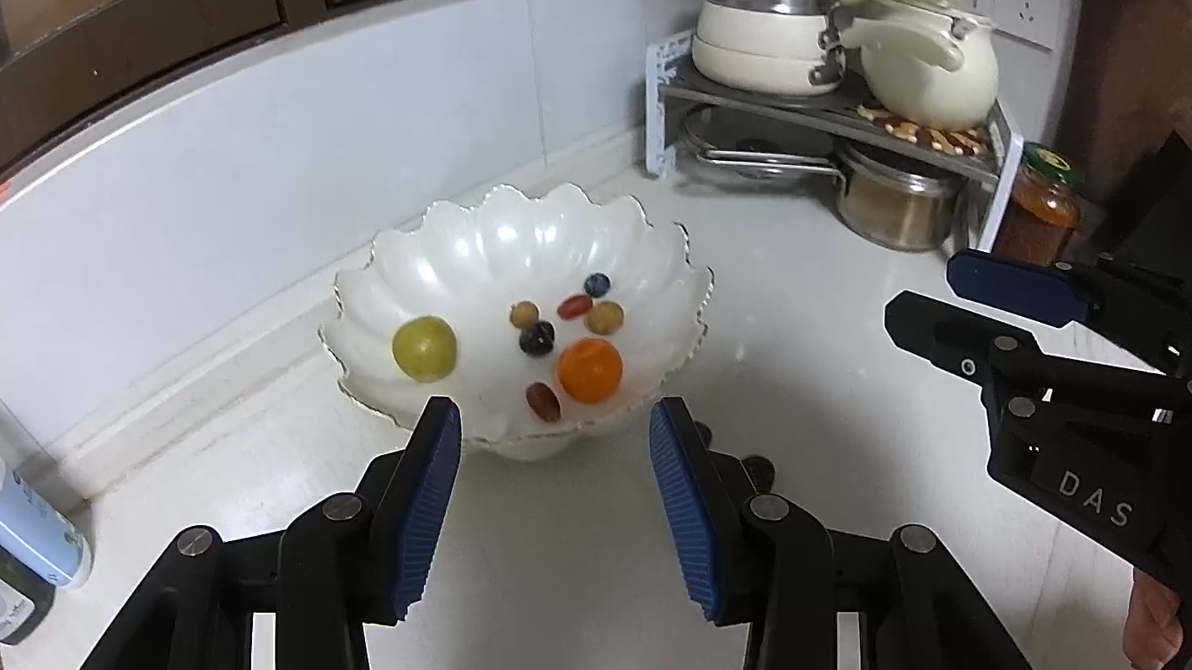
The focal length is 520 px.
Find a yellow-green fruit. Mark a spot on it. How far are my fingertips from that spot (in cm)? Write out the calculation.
Where the fingertips would meet: pixel (555, 412), depth ≈ 13.1 cm
Yellow-green fruit: pixel (422, 345), depth ≈ 36.1 cm
Ahead = object depth - fingertip depth = 36.1 - 13.1 = 23.0 cm
Right of the fingertips ≈ -9.5 cm
Down from the fingertips ≈ 1.4 cm
Total distance = sqrt(ahead^2 + right^2 + down^2) = sqrt(23.0^2 + (-9.5)^2 + 1.4^2) = 24.9 cm
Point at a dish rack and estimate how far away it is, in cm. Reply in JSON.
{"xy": [675, 87], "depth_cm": 52.7}
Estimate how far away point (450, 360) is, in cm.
37.7
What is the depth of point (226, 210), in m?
0.340
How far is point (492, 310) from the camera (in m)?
0.445
